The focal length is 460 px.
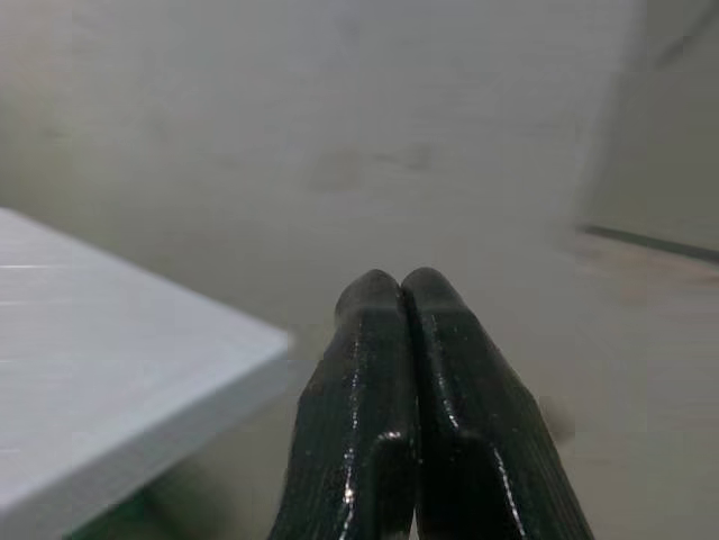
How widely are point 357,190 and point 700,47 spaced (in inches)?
11.65

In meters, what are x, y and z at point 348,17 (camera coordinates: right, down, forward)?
(-0.010, -0.231, 0.429)

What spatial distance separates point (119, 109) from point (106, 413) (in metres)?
0.640

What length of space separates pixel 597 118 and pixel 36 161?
102.7 centimetres

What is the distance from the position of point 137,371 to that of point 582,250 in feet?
1.151

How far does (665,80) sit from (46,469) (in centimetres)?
43.6

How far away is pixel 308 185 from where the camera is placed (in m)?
0.524

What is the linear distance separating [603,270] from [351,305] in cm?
32.1

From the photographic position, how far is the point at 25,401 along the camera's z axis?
0.312 m

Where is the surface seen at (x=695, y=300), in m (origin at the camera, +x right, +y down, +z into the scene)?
(0.229, 0.025, 0.311)

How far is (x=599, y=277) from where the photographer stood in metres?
0.345

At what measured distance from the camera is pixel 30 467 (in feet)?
0.849

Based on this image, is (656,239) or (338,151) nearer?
(656,239)

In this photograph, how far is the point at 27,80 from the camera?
87.4 centimetres

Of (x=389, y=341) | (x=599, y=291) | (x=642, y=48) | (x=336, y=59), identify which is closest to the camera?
(x=389, y=341)

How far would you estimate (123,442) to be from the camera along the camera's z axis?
11.04 inches

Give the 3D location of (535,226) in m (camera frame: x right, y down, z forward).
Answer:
(0.141, -0.030, 0.368)

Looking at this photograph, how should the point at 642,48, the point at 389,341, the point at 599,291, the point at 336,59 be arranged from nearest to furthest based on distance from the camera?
the point at 389,341, the point at 642,48, the point at 599,291, the point at 336,59

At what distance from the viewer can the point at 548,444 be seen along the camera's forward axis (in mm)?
62

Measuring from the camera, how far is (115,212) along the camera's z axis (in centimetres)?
83.2

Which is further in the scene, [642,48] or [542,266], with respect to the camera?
[542,266]

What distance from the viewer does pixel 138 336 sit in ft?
1.308

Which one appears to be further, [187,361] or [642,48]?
[187,361]
